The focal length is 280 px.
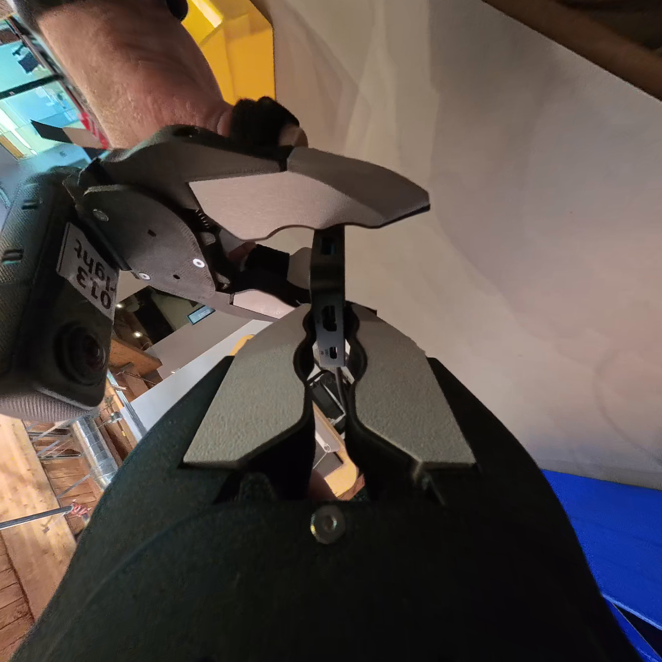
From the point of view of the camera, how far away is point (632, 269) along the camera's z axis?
14.9 centimetres

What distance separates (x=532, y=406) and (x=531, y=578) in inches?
11.38

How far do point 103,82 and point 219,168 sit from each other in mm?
86

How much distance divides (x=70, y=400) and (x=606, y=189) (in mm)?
254

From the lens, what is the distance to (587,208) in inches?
5.85

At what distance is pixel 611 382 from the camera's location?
196 millimetres

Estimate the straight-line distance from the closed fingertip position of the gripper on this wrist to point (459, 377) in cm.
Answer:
26.9

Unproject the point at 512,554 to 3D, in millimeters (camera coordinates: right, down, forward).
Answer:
(30, 37, 46)

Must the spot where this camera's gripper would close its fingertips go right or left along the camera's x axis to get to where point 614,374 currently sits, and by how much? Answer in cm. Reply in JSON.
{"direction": "right", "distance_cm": 19.5}

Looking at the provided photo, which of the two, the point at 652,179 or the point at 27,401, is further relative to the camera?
the point at 652,179

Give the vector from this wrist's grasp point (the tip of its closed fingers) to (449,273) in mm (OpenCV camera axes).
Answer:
(109, -42, 113)

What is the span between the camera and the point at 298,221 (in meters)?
0.114

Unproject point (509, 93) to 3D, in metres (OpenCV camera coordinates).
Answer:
(0.094, -0.125, 0.146)

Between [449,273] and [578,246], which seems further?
[449,273]

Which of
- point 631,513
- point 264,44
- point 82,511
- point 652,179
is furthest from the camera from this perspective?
point 82,511

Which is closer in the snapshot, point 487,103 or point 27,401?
point 27,401

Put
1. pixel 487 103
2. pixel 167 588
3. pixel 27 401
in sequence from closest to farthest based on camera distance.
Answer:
1. pixel 167 588
2. pixel 27 401
3. pixel 487 103

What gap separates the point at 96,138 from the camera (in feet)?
9.527

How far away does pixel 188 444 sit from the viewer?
66 millimetres

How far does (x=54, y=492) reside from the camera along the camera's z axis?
8.924ft

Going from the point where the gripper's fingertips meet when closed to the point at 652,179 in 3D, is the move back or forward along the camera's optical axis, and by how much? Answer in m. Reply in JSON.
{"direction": "back", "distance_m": 0.018}

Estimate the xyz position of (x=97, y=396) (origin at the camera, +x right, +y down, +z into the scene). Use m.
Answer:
(-0.098, 0.027, 0.116)

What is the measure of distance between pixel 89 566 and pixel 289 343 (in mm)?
69

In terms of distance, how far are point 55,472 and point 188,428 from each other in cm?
471.2

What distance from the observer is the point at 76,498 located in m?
3.168

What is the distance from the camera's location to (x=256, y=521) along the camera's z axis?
0.161ft

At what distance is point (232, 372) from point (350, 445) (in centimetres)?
4.2
